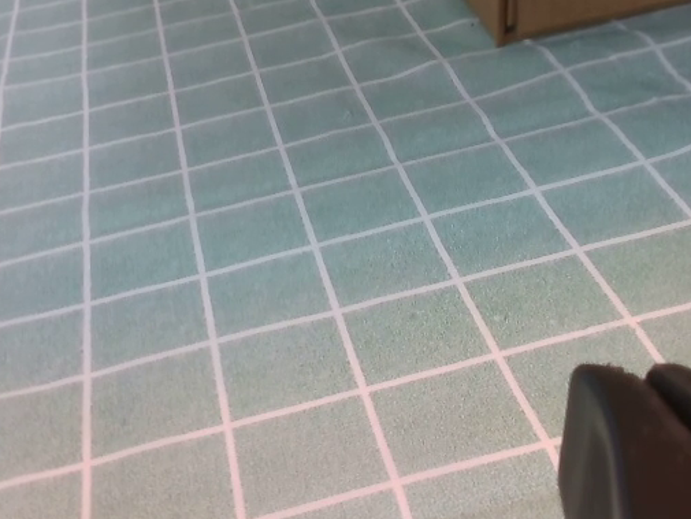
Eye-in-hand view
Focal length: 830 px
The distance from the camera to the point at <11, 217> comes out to 38 cm.
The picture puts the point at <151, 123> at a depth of 43 cm.
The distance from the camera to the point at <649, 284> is 31 cm.
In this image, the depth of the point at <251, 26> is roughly 50 cm.
